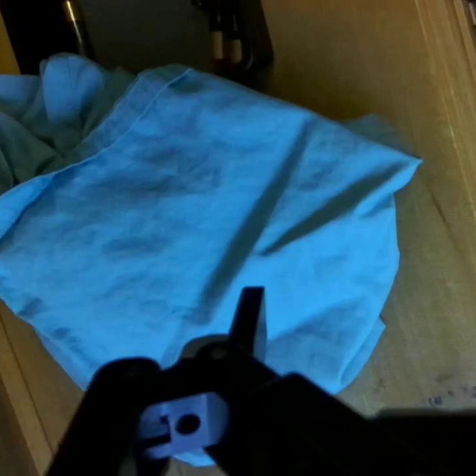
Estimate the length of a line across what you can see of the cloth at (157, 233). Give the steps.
True size ≈ 20.7 cm
Opposite edges: (2, 193), (387, 293)
Size in the image = √((387 - 2)² + (293 - 193)²) = 398 px
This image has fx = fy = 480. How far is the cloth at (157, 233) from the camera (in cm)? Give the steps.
Distance = focal length · true size / size in the image = 480 · 20.7 / 398 = 25.0 cm
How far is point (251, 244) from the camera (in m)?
0.25
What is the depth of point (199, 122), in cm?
24.5
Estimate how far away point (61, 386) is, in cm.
45.4
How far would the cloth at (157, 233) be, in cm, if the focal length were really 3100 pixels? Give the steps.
Distance = focal length · true size / size in the image = 3100 · 20.7 / 398 = 161.2 cm
